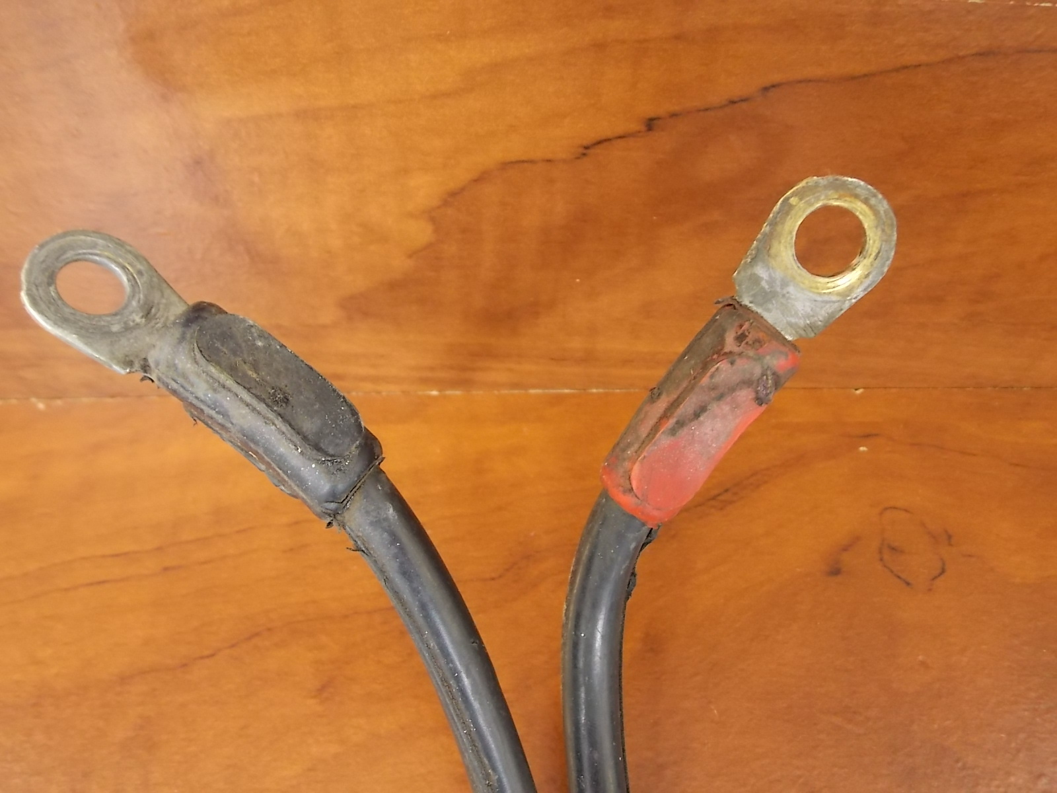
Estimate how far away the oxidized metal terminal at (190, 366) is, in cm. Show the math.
Edge pixels: (34, 248), (365, 478)
Physical span ≈ 6.7 cm
Span in pixels = √((365 − 34)² + (478 − 248)²) = 403 px
Focal length ≈ 820 px
Distance = focal length × physical span / span in pixels = 820 × 6.7 / 403 = 13.6 cm
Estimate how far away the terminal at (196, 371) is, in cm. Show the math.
Edge pixels: (33, 249), (366, 477)
Physical span ≈ 6.7 cm
Span in pixels = √((366 − 33)² + (477 − 249)²) = 404 px
Distance = focal length × physical span / span in pixels = 820 × 6.7 / 404 = 13.6 cm
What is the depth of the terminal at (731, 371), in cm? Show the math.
Edge pixels: (874, 188), (610, 495)
Physical span ≈ 6.2 cm
Span in pixels = √((874 − 610)² + (495 − 188)²) = 405 px
Distance = focal length × physical span / span in pixels = 820 × 6.2 / 405 = 12.6 cm
